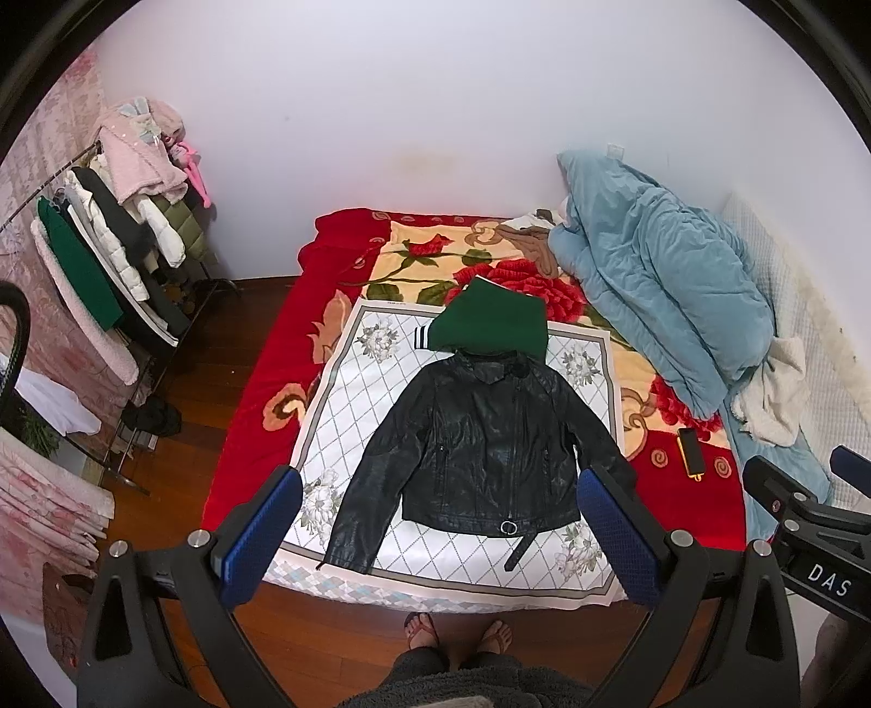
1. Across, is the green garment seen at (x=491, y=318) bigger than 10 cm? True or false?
true
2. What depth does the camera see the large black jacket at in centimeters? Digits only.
66.4
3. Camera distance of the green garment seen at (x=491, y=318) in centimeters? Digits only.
84.4
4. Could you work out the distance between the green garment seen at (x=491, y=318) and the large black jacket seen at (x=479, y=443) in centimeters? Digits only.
33.7
